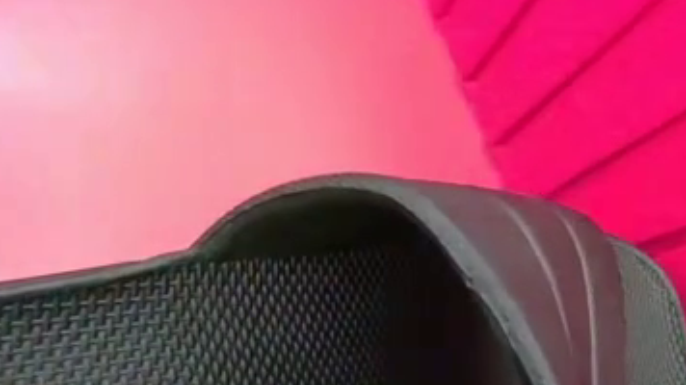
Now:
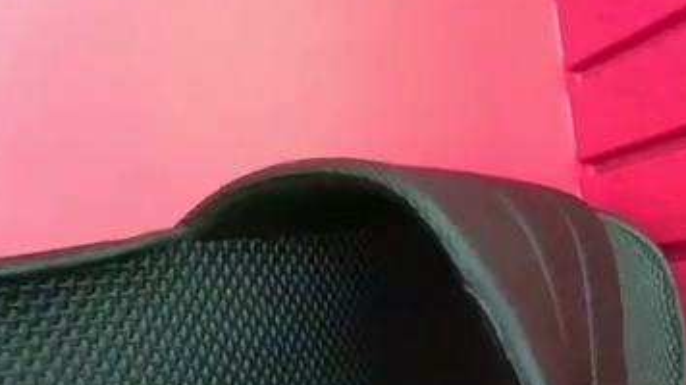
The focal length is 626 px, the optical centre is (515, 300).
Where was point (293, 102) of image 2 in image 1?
hidden
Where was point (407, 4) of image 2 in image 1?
[373, 164]
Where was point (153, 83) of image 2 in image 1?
hidden
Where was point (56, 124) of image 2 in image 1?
hidden
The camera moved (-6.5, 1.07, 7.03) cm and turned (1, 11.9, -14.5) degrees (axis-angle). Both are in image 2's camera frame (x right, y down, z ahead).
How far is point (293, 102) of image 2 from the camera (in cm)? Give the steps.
Match in image 1: hidden, so can't triangulate
Estimated depth ≈ 15.2 cm
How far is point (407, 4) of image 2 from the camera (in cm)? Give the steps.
Match in image 1: (373, 164)
Lens distortion: small
With the camera's turn undone = (373, 164) rotated by (-1, -11.9, 14.5) degrees = (271, 117)
Parallax in x = 271 - 407 = -136 px
Pixels from centre = 271 - 515 = -244 px
Depth = (focal length · move right - pixels from centre · move ahead) / parallax = (626 · (-6.5) - (-244) · 7.03) / (-136) = (-4069 - (-1715.32)) / (-136) = -2353.68 / (-136) = 17.3 cm
